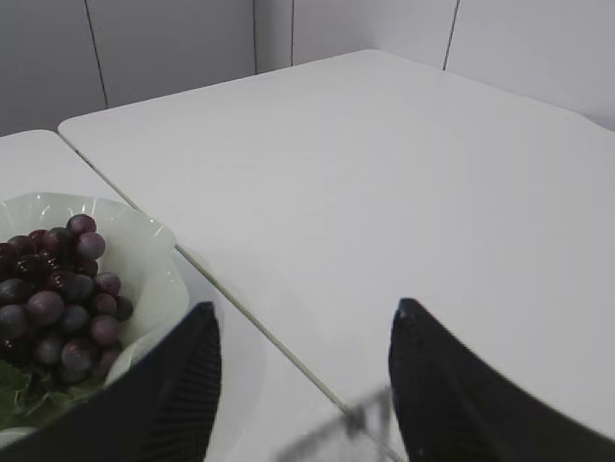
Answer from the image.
What depth does the camera see the point at x=61, y=90 at? In cm, please. Round it.
I'd estimate 93 cm.
Please report the distance between the lens and the point at x=155, y=275. In cm, please. Round it.
It's roughly 32 cm from the lens.
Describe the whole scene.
A white bowl with dark purple grapes and some green pieces sits at the left on a white surface. A thin pale strip or seam runs diagonally across the surface, and the rest of it is mostly empty. Two dark, blurry gripper fingers reach in from the bottom, and a grey background shows at the top.
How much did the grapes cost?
I can't tell the price of the grapes from the photo.
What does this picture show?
It shows a white surface with a white bowl of dark grapes on the left and two dark gripper fingers at the bottom.
Which object, the point at x=338, y=434 or the point at x=263, y=343, has more distance to the camera?
Looks like the point at x=263, y=343.
Camera-to-point at x=259, y=97 range? In cm, please. Round it.
Close to 69 cm.
